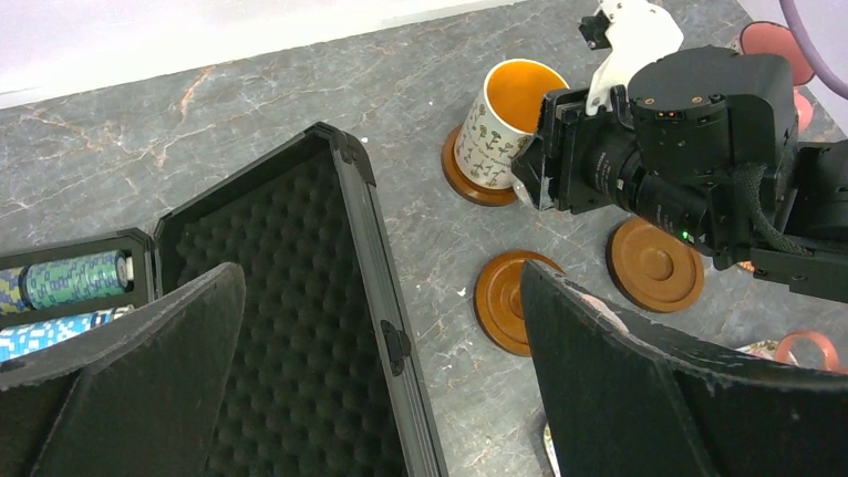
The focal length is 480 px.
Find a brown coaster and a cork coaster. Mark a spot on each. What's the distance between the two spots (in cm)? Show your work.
Brown coaster: pixel (653, 266), depth: about 52.7 cm
Cork coaster: pixel (481, 195), depth: about 52.9 cm
Gap in the image plane: about 20.7 cm
Depth gap = 52.9 - 52.7 = 0.2 cm
Distance = sqrt(gap in the image plane^2 + depth gap^2) = sqrt(20.7^2 + 0.2^2) = 20.7 cm
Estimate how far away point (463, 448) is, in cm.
43.9
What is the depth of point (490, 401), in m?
0.46
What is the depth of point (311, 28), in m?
0.59
